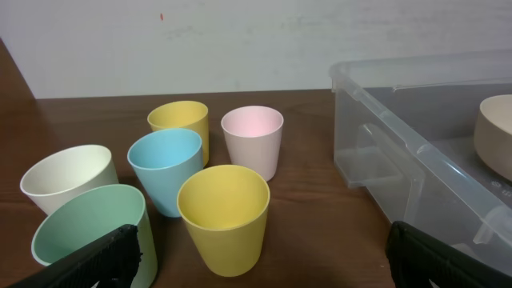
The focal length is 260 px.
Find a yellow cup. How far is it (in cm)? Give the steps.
Location: (225, 193)
Edges: (208, 168), (255, 262)
Size in pixels = sqrt((255 - 208)**2 + (262 - 168)**2) = 105 px
Actual size ~ 9.7 cm
Depth = focal length * actual size / size in pixels = 260 * 9.7 / 105 = 24.0 cm
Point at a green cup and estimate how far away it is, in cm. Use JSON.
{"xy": [109, 207], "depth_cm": 23.3}
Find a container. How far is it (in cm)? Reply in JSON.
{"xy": [410, 99], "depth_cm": 35.2}
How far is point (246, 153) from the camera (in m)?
0.311
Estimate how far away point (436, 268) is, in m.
0.065
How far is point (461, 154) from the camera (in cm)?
37.0
